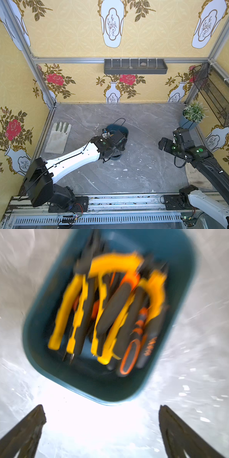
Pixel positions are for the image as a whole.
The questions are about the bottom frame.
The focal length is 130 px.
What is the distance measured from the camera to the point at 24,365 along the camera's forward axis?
0.19 meters

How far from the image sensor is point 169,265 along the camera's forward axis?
21.3 cm

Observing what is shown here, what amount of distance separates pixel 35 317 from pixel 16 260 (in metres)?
0.12

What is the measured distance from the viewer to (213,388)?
0.29 m

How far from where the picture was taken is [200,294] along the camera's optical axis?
0.27m

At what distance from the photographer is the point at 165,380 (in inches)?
10.23

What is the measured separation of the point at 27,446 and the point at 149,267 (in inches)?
9.04

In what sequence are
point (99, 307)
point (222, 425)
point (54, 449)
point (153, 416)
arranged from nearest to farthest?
point (99, 307) < point (54, 449) < point (153, 416) < point (222, 425)

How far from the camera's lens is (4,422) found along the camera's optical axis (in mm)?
187

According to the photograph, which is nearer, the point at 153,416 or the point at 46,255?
the point at 46,255

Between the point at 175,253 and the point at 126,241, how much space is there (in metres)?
0.08

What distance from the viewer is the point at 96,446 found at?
8.95 inches

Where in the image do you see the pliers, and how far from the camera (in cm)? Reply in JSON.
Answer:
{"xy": [111, 308], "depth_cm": 15.4}

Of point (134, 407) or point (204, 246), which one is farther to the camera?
point (204, 246)

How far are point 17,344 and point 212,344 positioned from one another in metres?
0.36

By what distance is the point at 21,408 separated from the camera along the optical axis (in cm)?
19.3

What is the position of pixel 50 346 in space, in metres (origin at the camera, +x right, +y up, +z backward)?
(-0.091, -0.003, -0.171)

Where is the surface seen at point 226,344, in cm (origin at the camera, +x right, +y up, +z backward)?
(22.8, -0.2, -29.4)
